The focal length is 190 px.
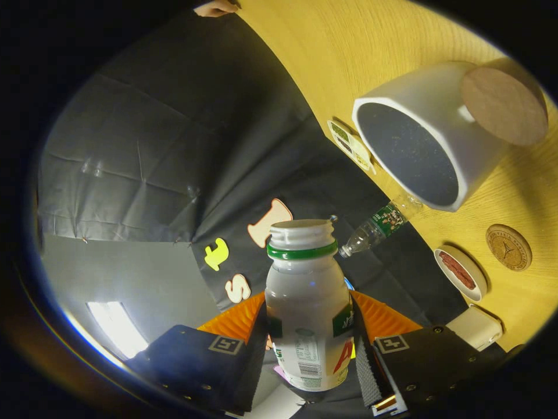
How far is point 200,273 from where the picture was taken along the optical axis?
1318 millimetres

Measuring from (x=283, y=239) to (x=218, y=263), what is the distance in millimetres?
1214

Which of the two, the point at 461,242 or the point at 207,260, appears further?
the point at 207,260

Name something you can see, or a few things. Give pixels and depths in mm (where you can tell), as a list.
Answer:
- round engraved wooden coaster [509, 248]
- small white dish [460, 273]: 237 mm
- round wooden disc [504, 105]
- white cup [429, 139]
- clear plastic bottle [381, 227]

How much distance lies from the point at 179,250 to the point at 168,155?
935mm

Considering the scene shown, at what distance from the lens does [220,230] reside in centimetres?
118.5

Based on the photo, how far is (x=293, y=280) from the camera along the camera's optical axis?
0.303 ft

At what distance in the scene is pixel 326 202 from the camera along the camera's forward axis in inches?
32.96

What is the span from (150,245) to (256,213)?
0.907 meters

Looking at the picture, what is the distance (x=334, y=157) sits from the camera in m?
0.858

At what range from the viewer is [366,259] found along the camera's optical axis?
65.7 centimetres

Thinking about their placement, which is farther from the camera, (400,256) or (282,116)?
(282,116)

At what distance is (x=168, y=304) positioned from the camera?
1006mm

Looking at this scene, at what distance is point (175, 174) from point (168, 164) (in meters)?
0.081

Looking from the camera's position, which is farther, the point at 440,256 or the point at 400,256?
the point at 400,256

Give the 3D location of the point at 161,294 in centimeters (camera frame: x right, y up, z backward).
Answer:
(-86.3, -64.9, -101.6)

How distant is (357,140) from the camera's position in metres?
0.369

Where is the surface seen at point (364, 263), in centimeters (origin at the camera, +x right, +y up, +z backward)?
(32.7, -24.3, -65.7)
